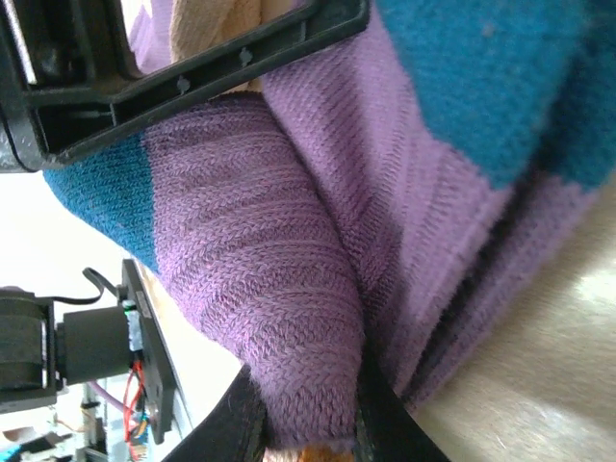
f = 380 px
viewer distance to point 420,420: 85 mm
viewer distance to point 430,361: 80 mm
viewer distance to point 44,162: 79 mm
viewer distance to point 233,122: 93 mm
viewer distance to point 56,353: 309 mm
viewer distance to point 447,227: 68 mm
